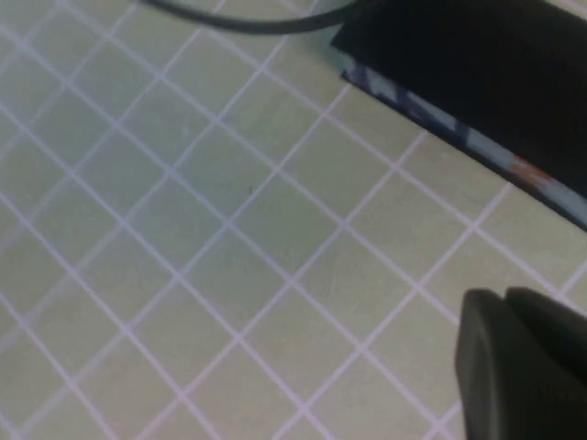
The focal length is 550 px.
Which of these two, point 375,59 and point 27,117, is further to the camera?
point 27,117

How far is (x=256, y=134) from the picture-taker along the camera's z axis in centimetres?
31.3

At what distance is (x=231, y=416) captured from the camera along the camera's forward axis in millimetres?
279

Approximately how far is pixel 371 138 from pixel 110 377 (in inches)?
7.40

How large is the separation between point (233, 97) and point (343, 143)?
2.86 inches

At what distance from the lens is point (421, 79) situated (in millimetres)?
258

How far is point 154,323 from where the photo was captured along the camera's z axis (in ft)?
0.981

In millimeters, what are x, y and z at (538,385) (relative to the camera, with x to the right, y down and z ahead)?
(32, 20, 74)

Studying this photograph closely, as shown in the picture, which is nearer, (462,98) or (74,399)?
(462,98)

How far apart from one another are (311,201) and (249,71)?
9.2 cm

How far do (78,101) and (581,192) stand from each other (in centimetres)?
28.3

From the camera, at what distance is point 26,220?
33.2 cm

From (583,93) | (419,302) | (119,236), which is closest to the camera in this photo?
(583,93)

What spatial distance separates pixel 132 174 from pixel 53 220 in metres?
0.054

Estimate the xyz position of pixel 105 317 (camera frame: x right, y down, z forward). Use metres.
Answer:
(-0.102, 0.047, 0.306)

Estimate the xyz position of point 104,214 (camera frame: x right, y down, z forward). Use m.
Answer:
(-0.108, -0.010, 0.322)

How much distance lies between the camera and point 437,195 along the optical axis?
11.21 inches

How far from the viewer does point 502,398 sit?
0.070 meters

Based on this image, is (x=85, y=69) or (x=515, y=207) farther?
(x=85, y=69)

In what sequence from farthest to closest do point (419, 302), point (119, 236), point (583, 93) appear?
point (119, 236) > point (419, 302) > point (583, 93)

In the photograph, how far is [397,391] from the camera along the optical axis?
26.8cm

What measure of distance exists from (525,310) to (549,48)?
0.185m

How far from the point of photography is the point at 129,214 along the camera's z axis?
31.9 cm
